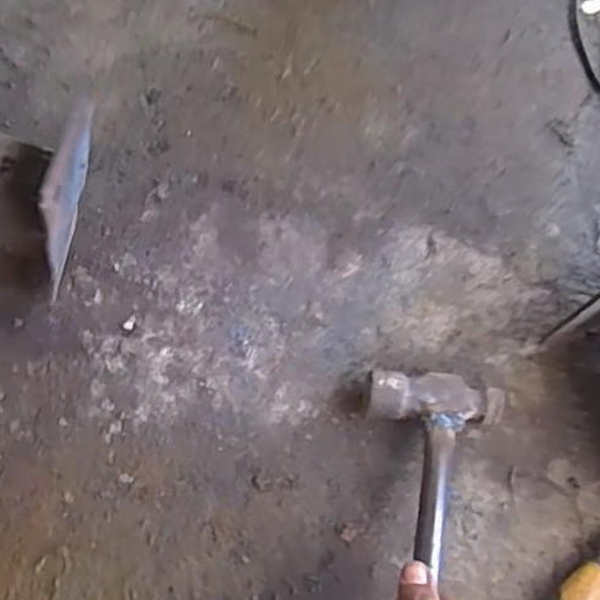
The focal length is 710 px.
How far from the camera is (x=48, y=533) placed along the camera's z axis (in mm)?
530

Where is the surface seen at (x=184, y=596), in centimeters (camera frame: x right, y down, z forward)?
(-9.0, 22.9, 51.6)

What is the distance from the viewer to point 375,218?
64.2 centimetres

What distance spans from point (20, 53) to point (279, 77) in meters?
0.247

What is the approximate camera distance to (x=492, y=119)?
0.676m

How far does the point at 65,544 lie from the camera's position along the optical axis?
52.7cm

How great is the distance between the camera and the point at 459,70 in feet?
2.278

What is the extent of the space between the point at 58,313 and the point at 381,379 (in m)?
0.278

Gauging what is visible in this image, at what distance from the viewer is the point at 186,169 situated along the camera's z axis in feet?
2.144

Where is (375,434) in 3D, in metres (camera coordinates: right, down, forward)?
(0.059, 0.110, 0.569)

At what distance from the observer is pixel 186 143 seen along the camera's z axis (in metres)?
0.663

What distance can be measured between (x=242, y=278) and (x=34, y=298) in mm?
180

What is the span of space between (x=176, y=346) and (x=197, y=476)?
112 millimetres

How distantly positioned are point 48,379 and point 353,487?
268mm

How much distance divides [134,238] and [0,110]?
184 millimetres

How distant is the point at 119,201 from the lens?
0.639 m

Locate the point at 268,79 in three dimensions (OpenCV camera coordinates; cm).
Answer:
(-3.3, -19.9, 69.1)

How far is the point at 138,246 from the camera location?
625mm
